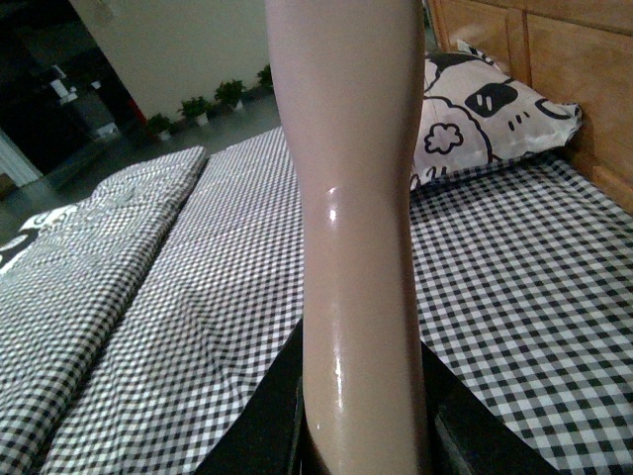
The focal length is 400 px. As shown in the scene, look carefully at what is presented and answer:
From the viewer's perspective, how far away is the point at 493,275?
60.0 cm

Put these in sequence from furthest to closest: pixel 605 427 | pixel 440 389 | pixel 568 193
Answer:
pixel 568 193 → pixel 605 427 → pixel 440 389

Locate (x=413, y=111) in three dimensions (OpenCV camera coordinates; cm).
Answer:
(2.3, -3.1, 9.2)

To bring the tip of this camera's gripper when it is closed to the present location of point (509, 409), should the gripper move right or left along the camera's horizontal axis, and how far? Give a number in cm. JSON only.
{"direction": "right", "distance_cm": 20.9}

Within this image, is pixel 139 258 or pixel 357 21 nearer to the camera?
pixel 357 21

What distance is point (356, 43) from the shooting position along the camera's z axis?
9.0cm

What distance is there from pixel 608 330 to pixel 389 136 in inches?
20.46

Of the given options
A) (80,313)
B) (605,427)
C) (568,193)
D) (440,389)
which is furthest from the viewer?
(80,313)

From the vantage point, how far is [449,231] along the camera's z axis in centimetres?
71.8

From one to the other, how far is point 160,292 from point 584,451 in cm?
85.7

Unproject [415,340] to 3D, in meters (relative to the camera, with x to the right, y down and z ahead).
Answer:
(0.019, 0.019, 0.074)

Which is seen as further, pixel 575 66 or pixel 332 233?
pixel 575 66

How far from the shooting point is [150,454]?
58.0cm

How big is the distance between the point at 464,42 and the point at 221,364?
105.1cm

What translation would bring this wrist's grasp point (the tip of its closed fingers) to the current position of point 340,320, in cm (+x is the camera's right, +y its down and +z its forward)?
(-0.3, -0.8, -2.7)

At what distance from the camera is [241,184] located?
1331 mm

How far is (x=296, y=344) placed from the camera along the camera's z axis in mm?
85

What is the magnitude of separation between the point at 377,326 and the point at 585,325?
1.731ft

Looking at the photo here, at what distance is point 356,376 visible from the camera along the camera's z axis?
6.9cm

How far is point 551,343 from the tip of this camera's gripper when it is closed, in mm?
483

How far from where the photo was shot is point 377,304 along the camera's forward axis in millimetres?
73

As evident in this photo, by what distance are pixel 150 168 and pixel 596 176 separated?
61.89 inches

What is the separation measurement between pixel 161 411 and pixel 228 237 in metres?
0.502

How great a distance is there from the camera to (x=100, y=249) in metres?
1.124

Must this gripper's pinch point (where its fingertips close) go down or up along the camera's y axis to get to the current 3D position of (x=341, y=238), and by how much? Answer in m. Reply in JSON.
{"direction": "up", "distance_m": 0.023}

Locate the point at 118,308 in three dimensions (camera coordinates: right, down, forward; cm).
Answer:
(-46.6, 15.5, 91.8)

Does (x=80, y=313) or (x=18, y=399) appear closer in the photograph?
(x=18, y=399)
